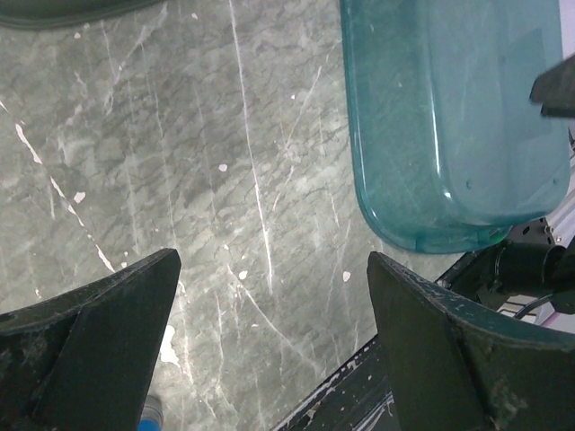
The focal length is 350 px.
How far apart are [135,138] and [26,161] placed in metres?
0.075

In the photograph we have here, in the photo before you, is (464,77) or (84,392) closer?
(84,392)

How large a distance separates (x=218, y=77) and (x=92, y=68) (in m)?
0.097

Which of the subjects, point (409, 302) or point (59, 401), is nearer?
point (59, 401)

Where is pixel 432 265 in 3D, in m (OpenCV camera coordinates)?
(0.166, 0.054, 0.399)

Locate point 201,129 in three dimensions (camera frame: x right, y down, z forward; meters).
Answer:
(-0.072, -0.075, 0.297)

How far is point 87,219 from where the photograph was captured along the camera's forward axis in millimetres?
262

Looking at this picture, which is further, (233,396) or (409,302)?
(233,396)

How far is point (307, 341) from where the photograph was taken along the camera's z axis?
1.091 feet

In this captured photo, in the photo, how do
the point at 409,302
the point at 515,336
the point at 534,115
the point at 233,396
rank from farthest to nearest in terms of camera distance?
the point at 534,115
the point at 233,396
the point at 409,302
the point at 515,336

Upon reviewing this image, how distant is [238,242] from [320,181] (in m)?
0.100

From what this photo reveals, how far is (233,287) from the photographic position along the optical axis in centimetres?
30.5

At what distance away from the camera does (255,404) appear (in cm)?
31.0

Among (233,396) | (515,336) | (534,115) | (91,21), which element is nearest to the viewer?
(515,336)

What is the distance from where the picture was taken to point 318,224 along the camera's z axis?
34.0 centimetres

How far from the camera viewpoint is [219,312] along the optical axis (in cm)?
30.0

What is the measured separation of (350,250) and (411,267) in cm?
8.3

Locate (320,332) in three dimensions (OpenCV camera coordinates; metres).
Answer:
(0.032, 0.111, 0.338)

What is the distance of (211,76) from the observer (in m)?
0.302

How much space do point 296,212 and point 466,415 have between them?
0.262 metres

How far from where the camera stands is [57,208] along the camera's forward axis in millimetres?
254

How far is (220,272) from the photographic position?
11.84 inches

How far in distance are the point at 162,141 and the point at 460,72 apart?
10.27 inches
